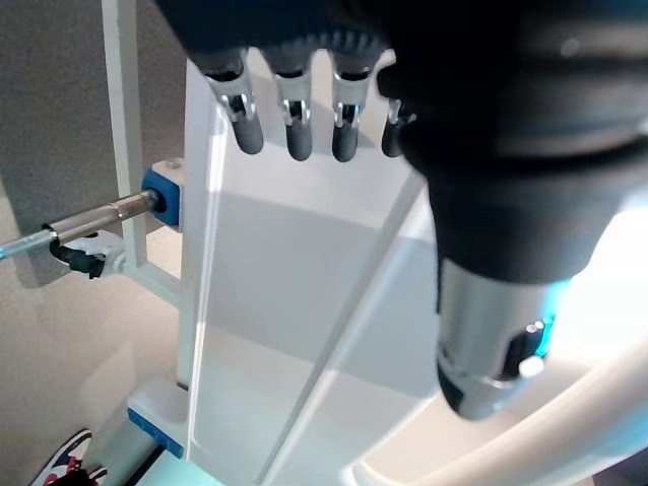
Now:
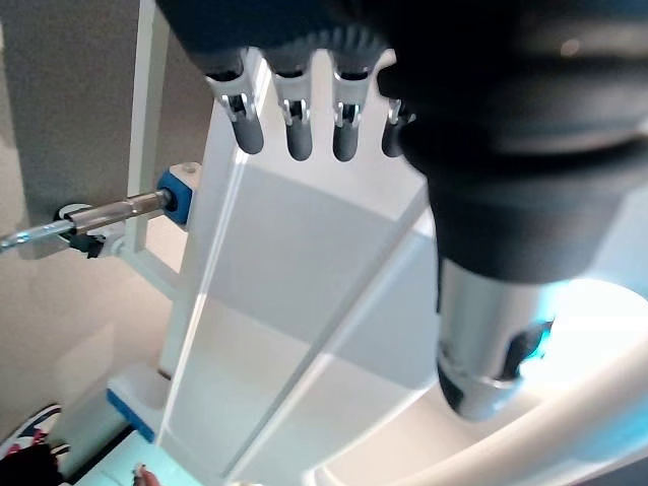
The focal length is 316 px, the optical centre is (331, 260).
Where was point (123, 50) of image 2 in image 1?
[94, 58]
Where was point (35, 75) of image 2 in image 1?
[7, 96]
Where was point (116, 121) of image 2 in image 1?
[98, 134]
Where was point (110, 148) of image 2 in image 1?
[97, 164]
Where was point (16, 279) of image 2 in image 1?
[24, 310]
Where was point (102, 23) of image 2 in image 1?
[68, 33]
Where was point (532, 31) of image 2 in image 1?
on the gripper
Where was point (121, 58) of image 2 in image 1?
[93, 67]
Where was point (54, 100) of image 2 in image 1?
[31, 121]
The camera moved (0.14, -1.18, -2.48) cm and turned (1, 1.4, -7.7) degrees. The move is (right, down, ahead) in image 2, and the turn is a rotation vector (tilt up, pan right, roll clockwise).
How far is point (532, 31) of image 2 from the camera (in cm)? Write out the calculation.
Same point in image 1: it moves with the camera, so can't triangulate
Estimated depth ~ 4.1 cm
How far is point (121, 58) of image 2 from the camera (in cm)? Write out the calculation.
Same point in image 1: (93, 67)
Lens distortion: small
Corrected for the turn = (93, 67) rotated by (-1, -1.4, 7.7) degrees = (112, 40)
Parallax in y = 40 - 58 = -18 px
Pixels from centre = 40 - 260 = -220 px
Depth = (focal length * move down - pixels from centre * move ahead) / parallax = (316 * (-1.18) - (-220) * (-2.48)) / (-18) = (-372.88 - 545.6) / (-18) = -918.48 / (-18) = 51.0 cm
